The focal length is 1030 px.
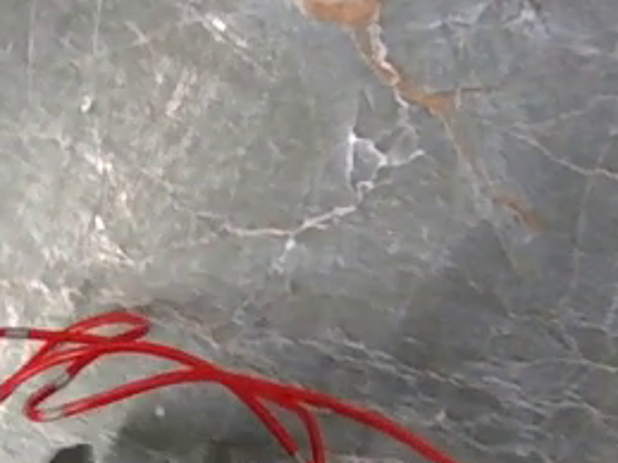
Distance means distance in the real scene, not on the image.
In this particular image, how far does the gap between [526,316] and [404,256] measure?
0.059ft

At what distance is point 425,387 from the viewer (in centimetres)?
14.6

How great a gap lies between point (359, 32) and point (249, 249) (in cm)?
3.3

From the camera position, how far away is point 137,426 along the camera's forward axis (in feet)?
0.50

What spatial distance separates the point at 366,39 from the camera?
0.14m

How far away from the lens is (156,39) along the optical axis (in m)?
0.15

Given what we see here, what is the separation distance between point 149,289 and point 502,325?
0.05m

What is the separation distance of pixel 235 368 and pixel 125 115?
1.57 inches

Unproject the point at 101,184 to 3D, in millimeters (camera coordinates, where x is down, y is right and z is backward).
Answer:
(-7, -31, -150)

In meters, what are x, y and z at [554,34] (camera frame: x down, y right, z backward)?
(-0.024, 0.030, -0.139)

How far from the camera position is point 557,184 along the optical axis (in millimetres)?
141

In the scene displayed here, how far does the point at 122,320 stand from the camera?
0.498 ft

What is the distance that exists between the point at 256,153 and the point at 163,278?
2.3 centimetres

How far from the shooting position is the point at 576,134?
140mm

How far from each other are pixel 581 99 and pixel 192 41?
0.05m

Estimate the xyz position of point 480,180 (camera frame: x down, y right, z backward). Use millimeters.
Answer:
(-6, 22, -142)

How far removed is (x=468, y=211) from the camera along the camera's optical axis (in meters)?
0.14

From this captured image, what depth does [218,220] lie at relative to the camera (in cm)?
14.8
